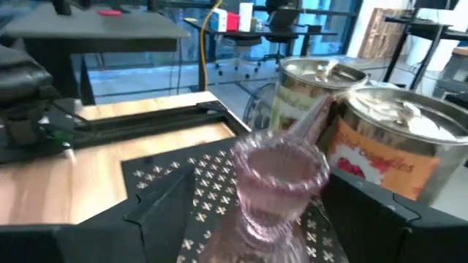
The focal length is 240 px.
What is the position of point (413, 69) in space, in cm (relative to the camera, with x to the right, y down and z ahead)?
(254.3, -90.7, 341.0)

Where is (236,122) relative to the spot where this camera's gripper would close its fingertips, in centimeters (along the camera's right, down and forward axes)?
(-1.5, -3.7, 42.4)

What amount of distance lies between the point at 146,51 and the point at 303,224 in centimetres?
69.7

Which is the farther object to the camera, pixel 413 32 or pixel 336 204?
pixel 413 32

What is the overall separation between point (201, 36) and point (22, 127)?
1.844 m

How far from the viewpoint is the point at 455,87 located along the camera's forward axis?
2065mm

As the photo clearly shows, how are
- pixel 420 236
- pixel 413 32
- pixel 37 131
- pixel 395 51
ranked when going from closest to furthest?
1. pixel 420 236
2. pixel 37 131
3. pixel 413 32
4. pixel 395 51

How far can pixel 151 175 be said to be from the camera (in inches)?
7.96

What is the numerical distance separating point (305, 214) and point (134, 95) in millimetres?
2686

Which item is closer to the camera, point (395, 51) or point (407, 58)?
point (395, 51)

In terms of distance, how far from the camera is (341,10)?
4227 millimetres

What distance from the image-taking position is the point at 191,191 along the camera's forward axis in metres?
0.097

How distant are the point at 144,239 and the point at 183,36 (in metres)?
0.756

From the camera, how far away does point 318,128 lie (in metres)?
0.169

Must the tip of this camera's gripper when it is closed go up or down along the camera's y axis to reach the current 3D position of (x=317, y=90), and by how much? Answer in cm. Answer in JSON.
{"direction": "up", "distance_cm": 5.0}

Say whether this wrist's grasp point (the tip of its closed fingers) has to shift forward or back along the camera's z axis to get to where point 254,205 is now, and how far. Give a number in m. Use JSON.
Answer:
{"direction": "back", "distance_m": 0.019}

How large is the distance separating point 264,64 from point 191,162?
3794mm

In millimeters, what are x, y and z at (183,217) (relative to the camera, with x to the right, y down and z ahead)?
(-21, 33, 89)

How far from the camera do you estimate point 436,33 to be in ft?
7.837

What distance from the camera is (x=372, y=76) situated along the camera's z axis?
11.390 ft

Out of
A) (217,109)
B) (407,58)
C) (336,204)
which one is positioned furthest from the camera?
(407,58)

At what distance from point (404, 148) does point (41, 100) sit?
0.493 metres

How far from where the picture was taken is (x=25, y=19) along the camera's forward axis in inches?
25.73

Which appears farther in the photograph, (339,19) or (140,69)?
(339,19)

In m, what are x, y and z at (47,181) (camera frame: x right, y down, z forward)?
(-0.292, 0.077, 0.357)

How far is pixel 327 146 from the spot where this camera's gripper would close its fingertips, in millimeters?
88

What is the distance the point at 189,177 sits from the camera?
0.095 metres
